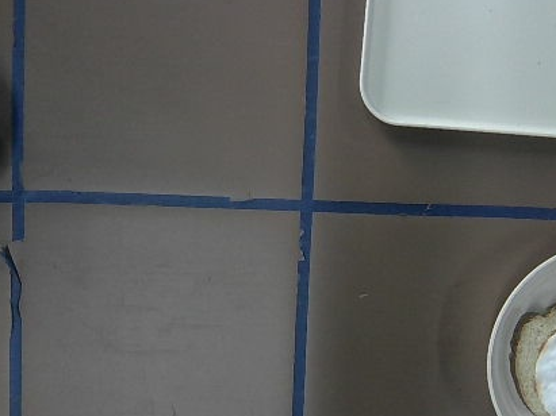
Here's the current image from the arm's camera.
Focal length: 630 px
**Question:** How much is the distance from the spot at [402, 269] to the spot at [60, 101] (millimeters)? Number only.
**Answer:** 315

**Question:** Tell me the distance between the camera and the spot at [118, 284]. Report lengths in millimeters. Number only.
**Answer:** 527

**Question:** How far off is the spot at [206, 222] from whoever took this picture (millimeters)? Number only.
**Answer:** 523

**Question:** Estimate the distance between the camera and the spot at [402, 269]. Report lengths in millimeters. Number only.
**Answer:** 521

